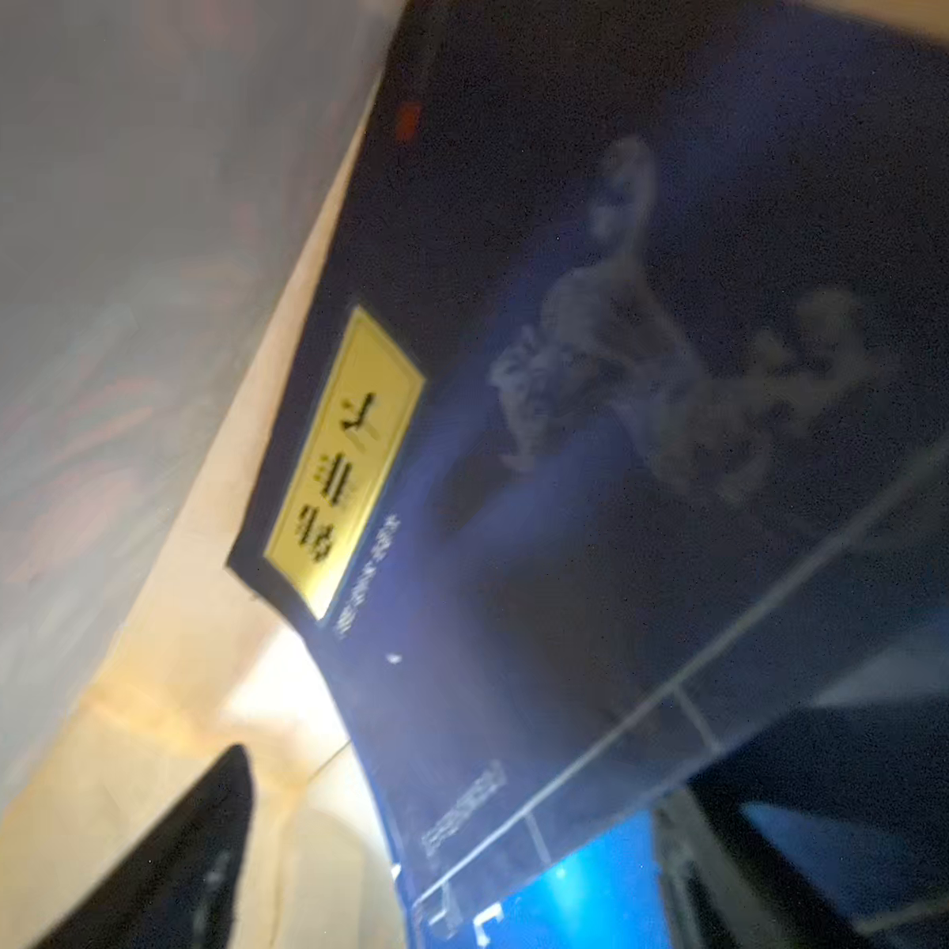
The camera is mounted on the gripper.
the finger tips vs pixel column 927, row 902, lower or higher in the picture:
higher
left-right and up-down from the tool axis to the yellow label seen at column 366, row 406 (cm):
left 2.1; up 4.6
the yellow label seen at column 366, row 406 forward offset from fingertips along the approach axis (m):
0.050
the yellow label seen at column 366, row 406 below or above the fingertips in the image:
above
